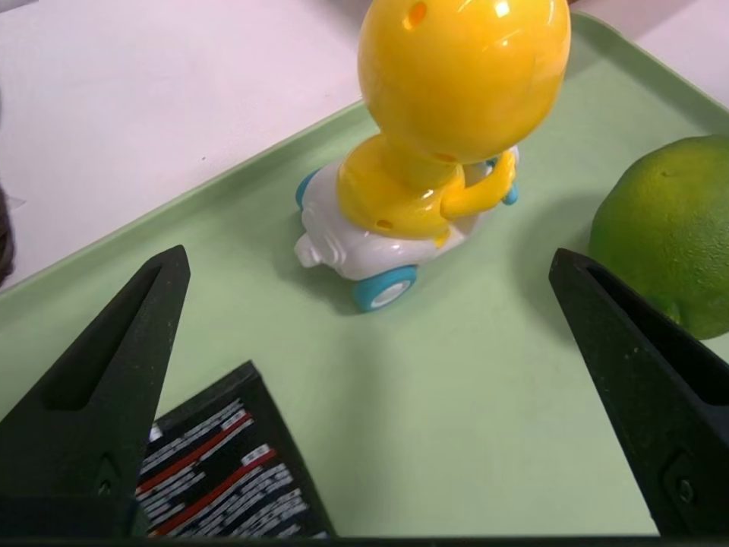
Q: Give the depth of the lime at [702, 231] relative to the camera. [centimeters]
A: 16.2 cm
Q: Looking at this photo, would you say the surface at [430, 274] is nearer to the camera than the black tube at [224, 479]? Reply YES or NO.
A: NO
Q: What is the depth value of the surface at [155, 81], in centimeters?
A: 24.0 cm
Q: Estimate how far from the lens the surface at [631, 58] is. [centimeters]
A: 28.1 cm
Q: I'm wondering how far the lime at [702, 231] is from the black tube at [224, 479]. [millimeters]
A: 167 mm
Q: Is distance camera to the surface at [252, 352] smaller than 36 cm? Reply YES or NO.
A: YES
